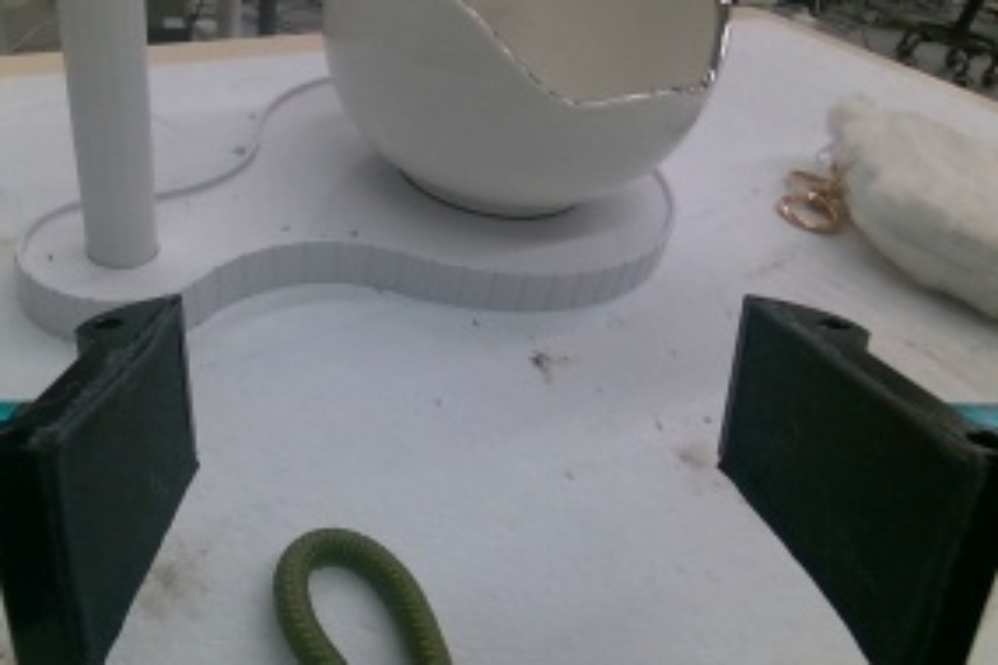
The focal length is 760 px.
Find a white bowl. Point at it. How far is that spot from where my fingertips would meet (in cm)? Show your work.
Where the fingertips would meet: at (457, 386), depth ≈ 11.4 cm
White bowl: at (530, 36), depth ≈ 32.0 cm
Ahead = object depth - fingertip depth = 32.0 - 11.4 = 20.6 cm
Right of the fingertips ≈ 4.8 cm
Down from the fingertips ≈ -13.4 cm
Straight-line distance = √(ahead² + right² + down²) = √(20.6² + 4.8² + (-13.4)²) = 25.0 cm
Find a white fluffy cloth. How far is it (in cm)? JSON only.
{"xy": [992, 222], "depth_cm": 29.5}
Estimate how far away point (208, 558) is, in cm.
16.6
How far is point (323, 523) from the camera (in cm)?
17.7
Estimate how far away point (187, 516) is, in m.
0.17
